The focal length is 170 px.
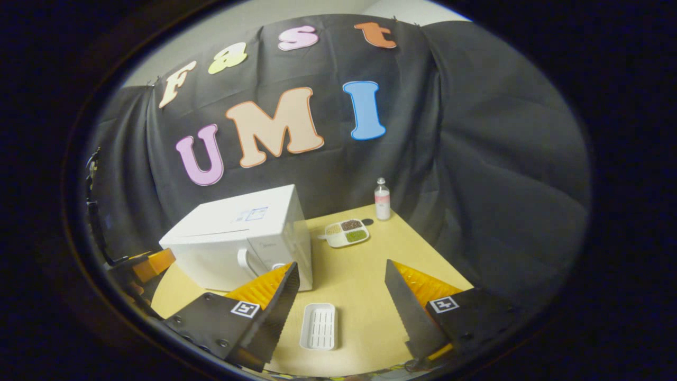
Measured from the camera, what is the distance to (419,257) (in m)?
0.420

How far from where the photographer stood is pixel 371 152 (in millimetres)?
697

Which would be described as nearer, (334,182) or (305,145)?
(305,145)

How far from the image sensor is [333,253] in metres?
0.524

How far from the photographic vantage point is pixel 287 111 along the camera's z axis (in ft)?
1.809

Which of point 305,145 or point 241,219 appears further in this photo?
point 305,145

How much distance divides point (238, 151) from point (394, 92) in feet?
2.387

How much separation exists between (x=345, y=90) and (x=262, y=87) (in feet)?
1.111

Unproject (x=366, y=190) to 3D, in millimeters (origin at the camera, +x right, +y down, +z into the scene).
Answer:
(122, -23, 757)

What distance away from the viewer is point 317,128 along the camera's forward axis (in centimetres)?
60.7

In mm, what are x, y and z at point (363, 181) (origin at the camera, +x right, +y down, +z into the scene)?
(106, -67, 742)

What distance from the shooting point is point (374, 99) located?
1.927ft

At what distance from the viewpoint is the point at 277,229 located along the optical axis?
0.293m

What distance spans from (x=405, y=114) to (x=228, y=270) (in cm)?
89.2

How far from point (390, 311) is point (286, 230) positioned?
0.312 meters

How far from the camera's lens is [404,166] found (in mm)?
745

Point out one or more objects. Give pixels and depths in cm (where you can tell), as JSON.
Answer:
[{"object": "white tray", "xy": [319, 325]}, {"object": "wooden table", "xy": [360, 274], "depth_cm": 41.6}, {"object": "food dish", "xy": [347, 232], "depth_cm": 60.2}]

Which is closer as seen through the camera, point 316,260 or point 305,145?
point 316,260
